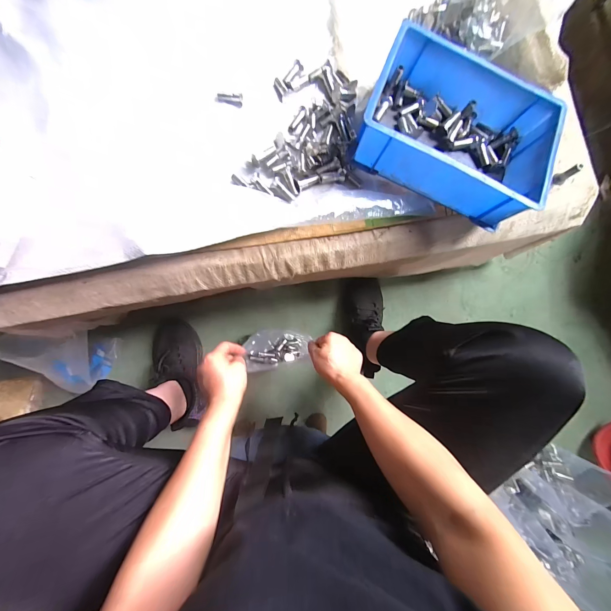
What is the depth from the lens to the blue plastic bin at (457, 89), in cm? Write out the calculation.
Opposite edges: (372, 91), (551, 181)
Real span parallel to the image plane ≈ 26.4 cm
Apparent span = √((551 - 372)² + (181 - 91)²) = 200 px
Focal length ≈ 280 px
Depth = focal length · real span / apparent span = 280 · 26.4 / 200 = 37.0 cm
